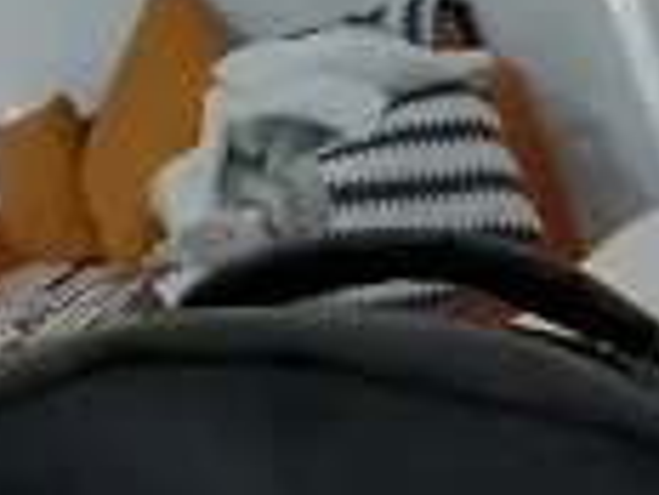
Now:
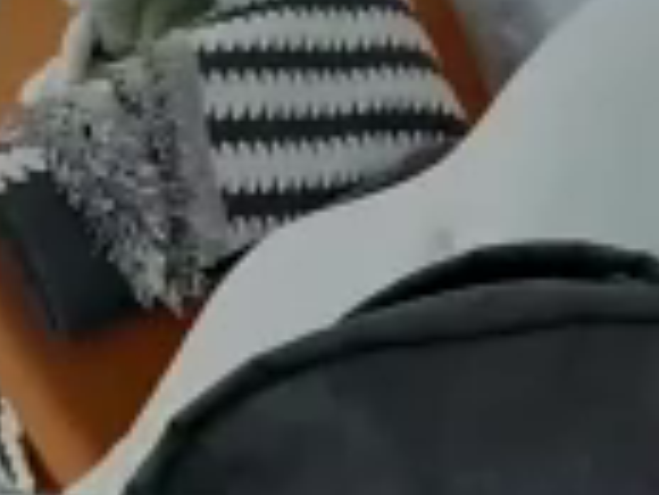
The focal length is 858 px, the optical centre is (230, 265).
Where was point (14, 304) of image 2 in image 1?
hidden
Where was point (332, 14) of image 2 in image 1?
[437, 145]
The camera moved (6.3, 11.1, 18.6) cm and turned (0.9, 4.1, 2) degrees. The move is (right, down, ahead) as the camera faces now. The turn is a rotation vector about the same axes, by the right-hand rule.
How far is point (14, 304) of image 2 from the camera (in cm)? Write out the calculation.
Match in image 1: hidden, so can't triangulate
Depth by eye ≈ 62.7 cm
